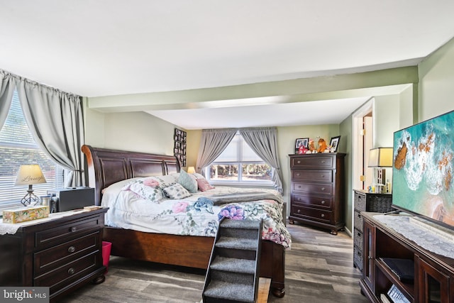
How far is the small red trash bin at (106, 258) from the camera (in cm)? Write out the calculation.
Edge pixels: (106, 241), (106, 271)
Physical size ≈ 36.3 cm
Apparent size = 271 - 241 = 30 px
Focal length ≈ 210 px
Distance from the camera = focal length · physical size / apparent size = 210 · 36.3 / 30 = 254.1 cm
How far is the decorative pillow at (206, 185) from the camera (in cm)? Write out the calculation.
Edge pixels: (198, 187), (214, 187)
Physical size ≈ 30.4 cm
Apparent size = 214 - 198 = 16 px
Distance from the camera = focal length · physical size / apparent size = 210 · 30.4 / 16 = 399.0 cm
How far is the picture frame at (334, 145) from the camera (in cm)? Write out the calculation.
Edge pixels: (336, 136), (332, 152)
Physical size ≈ 35.9 cm
Apparent size = √((336 - 332)² + (152 - 136)²) = 16 px
Distance from the camera = focal length · physical size / apparent size = 210 · 35.9 / 16 = 471.2 cm
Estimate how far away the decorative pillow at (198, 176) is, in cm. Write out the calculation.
Edge pixels: (191, 174), (205, 178)
Physical size ≈ 29.7 cm
Apparent size = √((205 - 191)² + (178 - 174)²) = 15 px
Distance from the camera = focal length · physical size / apparent size = 210 · 29.7 / 15 = 415.8 cm
